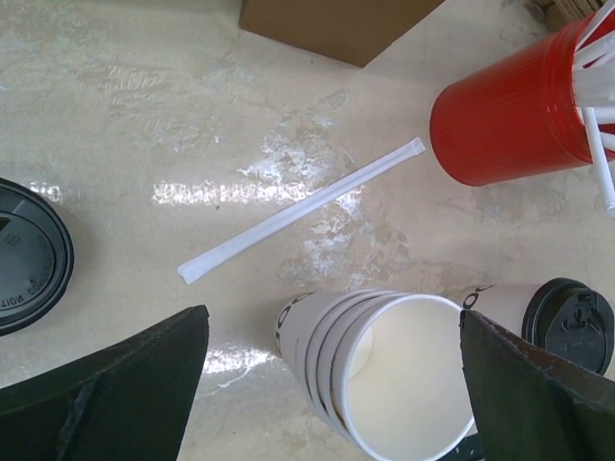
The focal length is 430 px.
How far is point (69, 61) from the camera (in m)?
0.288
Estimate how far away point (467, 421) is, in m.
0.232
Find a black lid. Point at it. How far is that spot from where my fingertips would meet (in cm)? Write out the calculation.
Where the fingertips would meet: at (332, 318), depth: about 14.8 cm
Black lid: at (32, 238), depth: about 25.9 cm
Forward = object depth - fingertip depth = 25.9 - 14.8 = 11.1 cm
Right of the fingertips: about -18.8 cm
Down from the fingertips: about -3.0 cm
Straight-line distance = sqrt(forward^2 + right^2 + down^2) = sqrt(11.1^2 + (-18.8)^2 + (-3.0)^2) = 22.0 cm
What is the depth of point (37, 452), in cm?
6.7
